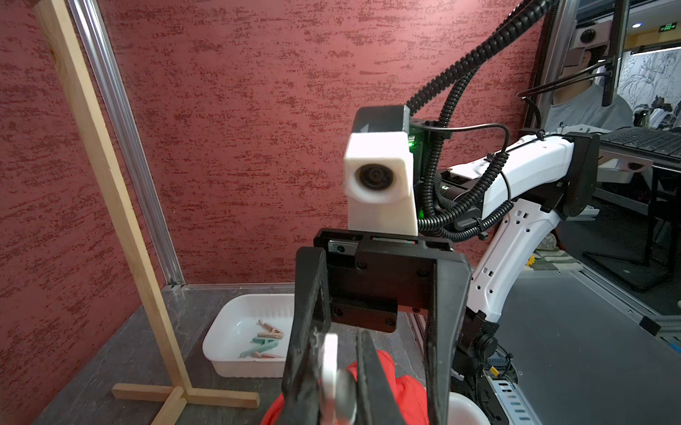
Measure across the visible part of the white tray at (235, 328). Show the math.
Real size ~ 17.1 cm
Edge pixels: (248, 294), (248, 377)
Size in the image = 377 - 294 = 83 px
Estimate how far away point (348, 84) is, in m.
0.579
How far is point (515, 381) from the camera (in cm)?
45.6
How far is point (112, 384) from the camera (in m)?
0.464
